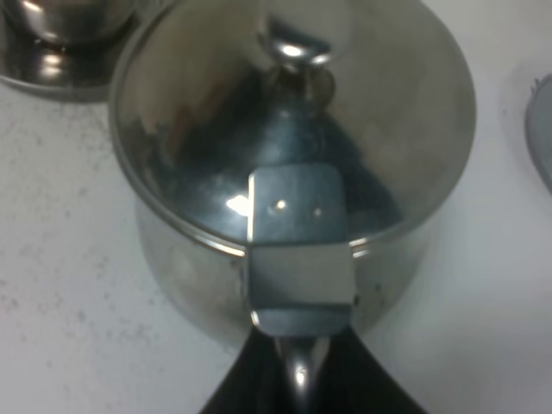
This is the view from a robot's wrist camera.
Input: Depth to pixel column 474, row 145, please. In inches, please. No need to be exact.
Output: 9 inches
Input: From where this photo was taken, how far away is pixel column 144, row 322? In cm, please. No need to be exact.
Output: 17 centimeters
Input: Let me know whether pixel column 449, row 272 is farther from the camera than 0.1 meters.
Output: Yes
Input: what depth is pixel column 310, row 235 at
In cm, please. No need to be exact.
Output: 9 centimeters
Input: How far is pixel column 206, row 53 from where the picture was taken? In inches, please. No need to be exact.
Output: 5 inches
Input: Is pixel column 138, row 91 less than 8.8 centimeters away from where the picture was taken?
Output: No
